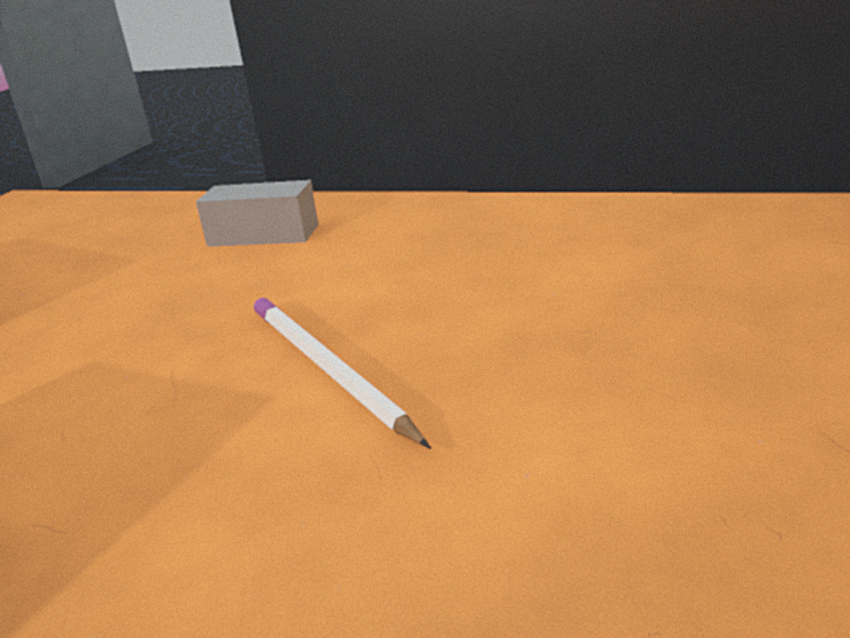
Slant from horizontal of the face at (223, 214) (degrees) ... 90 degrees
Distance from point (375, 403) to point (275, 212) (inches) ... 7 inches
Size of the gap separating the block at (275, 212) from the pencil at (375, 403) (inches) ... 3 inches
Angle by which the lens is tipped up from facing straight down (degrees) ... 63 degrees
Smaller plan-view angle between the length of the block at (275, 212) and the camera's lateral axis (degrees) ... 10 degrees
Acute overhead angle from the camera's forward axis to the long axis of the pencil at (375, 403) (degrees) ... 29 degrees
